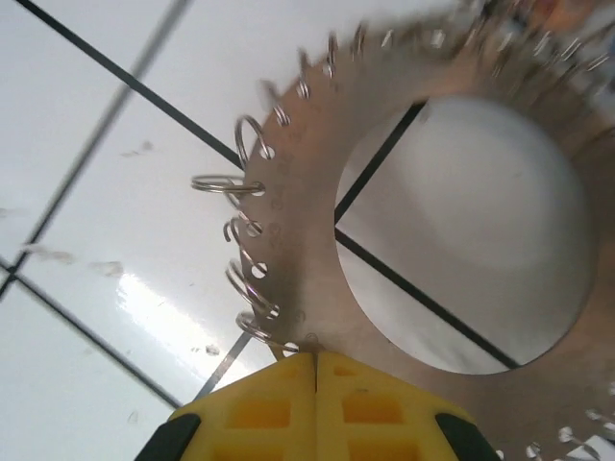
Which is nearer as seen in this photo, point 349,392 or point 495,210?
point 349,392

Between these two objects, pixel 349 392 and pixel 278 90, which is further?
pixel 278 90

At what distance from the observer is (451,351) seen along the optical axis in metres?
0.146

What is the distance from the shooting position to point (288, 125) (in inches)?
5.12

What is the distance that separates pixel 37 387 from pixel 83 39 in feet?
0.501

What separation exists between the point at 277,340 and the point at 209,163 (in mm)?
75

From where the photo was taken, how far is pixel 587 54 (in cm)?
13.2

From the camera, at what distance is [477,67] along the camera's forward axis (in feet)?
0.433

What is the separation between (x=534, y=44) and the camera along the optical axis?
5.13 inches

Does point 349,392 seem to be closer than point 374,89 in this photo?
Yes

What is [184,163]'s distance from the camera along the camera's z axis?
0.503ft

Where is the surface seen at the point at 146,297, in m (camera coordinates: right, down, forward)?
(-0.068, 0.026, 0.159)

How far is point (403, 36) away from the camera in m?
0.131

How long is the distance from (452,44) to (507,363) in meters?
0.119

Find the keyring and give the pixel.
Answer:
[317, 191]

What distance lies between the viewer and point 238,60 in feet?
0.485

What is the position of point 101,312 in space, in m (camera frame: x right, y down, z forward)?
(-0.089, 0.034, 0.162)

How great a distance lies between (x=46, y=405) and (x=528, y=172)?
22.4 centimetres
